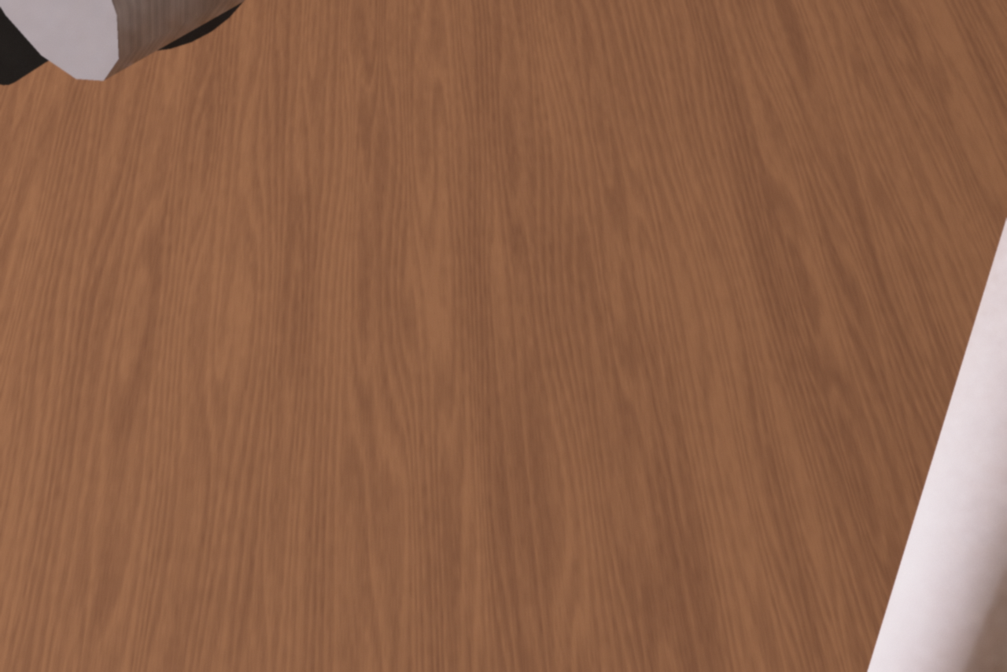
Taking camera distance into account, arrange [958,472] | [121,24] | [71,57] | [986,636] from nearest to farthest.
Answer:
[121,24], [71,57], [958,472], [986,636]

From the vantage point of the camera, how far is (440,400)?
0.774 metres

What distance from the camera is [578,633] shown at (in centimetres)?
67.7

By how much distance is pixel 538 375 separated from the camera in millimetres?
787

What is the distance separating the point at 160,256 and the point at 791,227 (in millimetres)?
387

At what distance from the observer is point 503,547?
0.710 meters

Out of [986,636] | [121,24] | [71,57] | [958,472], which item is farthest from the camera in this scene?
[986,636]

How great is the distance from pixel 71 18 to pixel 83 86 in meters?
0.705

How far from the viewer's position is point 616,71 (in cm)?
97.7

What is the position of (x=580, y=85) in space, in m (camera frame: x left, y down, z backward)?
(-0.053, -0.172, -0.966)

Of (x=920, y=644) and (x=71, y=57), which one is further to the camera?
(x=920, y=644)

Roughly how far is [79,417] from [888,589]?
0.434 m

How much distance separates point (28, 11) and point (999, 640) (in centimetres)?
32.2

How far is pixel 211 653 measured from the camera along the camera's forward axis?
666 mm

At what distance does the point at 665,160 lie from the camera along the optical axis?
36.00 inches

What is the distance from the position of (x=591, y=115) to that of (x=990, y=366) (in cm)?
61.4

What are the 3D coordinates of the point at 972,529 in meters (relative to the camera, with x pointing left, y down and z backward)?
(-0.130, 0.054, -0.389)

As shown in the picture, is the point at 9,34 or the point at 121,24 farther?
the point at 9,34

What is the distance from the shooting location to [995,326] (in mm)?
347

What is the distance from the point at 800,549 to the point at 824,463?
5.9cm

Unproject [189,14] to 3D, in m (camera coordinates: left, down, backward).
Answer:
(0.065, -0.067, -0.291)

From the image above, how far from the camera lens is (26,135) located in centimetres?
91.9

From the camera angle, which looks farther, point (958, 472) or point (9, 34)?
point (9, 34)
